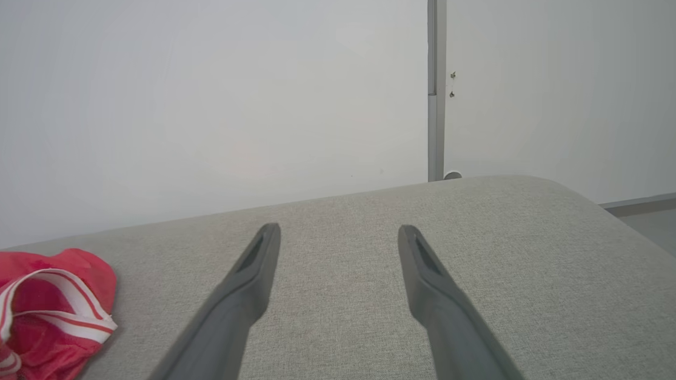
Please report the distance between the lens and point (x=617, y=37). [centimeters] -> I'd estimate 63.3 cm.
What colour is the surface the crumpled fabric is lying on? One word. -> Grey
For this image, determine the depth of the garment seen at (x=26, y=314). [centimeters] -> Roughly 24.6 cm from the viewpoint.
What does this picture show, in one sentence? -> A gripper's view of a grey textured surface with a red and white piece of fabric on the left and white panels behind.
Does point (x=163, y=336) sit beyond the 50 cm mark from the camera? Write 1 for yes and 0 for no. -> 0
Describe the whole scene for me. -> Two grey gripper fingers reach out over a flat grey surface with a fabric-like texture and a rounded far corner. A crumpled red cloth with white striped trim lies at the left edge. Behind the surface are plain white panels with a grey vertical strip between them.
Is point (x=5, y=282) farther from the camera than point (x=89, y=119), or is it the other way around? -> Probably point (x=89, y=119).
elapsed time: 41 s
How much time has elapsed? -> 41 s
